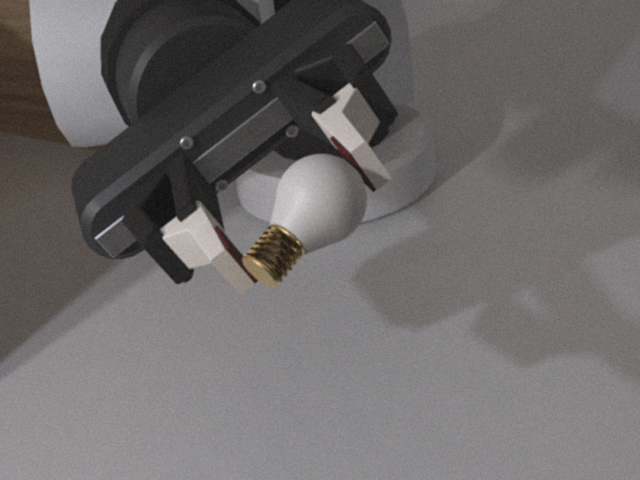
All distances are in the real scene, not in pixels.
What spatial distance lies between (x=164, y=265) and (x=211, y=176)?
0.051m

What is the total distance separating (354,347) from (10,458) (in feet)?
0.570

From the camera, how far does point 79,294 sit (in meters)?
0.592

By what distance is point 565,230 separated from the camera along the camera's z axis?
0.578 m

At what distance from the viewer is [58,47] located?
477 millimetres

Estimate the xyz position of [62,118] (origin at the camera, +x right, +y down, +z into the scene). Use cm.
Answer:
(-12.7, -6.0, 49.5)

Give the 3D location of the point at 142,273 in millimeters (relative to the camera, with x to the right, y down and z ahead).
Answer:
(-106, 20, 603)

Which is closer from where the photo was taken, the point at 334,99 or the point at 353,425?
the point at 334,99

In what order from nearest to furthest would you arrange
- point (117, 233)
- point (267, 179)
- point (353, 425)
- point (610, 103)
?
point (117, 233) < point (353, 425) < point (267, 179) < point (610, 103)

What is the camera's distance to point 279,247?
0.971 ft

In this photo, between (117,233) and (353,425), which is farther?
(353,425)

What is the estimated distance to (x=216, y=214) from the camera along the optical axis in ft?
1.169

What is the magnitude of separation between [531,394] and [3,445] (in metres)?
0.250

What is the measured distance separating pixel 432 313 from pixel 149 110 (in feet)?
0.634

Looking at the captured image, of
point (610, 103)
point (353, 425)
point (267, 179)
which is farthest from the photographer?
point (610, 103)

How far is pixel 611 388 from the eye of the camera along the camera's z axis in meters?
0.455

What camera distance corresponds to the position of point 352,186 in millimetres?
299

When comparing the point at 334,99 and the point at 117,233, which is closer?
the point at 334,99

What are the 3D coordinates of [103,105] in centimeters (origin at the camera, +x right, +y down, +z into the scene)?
(-10.6, -6.6, 49.1)

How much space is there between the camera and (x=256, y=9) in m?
0.471

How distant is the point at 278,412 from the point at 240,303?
101 millimetres

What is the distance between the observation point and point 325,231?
0.981 ft

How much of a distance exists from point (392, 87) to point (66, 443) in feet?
0.894
